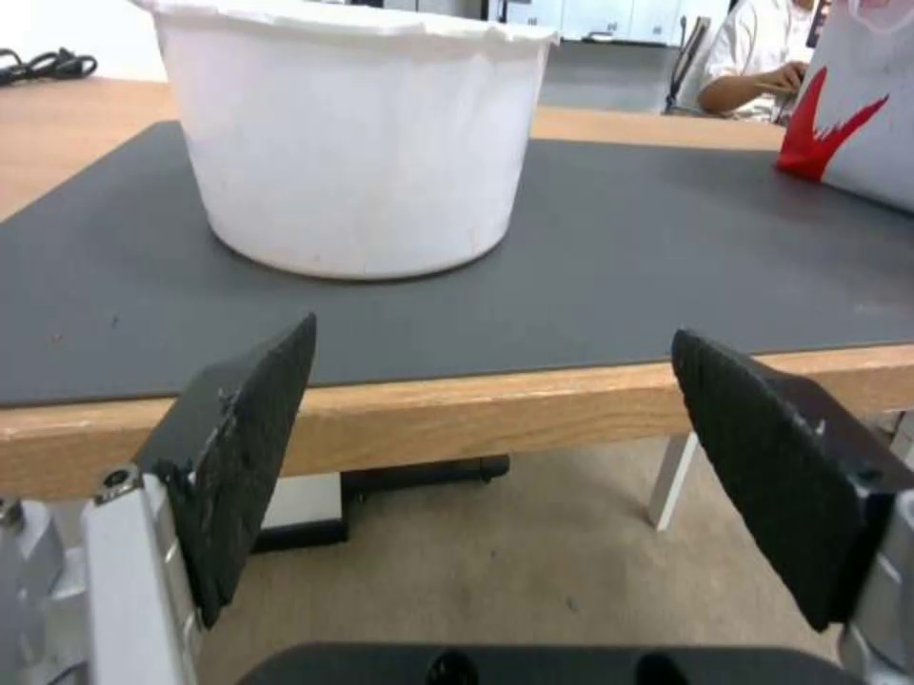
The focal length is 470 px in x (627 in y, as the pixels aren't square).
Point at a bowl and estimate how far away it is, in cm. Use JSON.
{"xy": [352, 143], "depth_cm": 21.3}
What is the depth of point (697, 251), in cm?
32.2
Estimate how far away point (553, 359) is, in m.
0.211
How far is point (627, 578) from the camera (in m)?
1.132
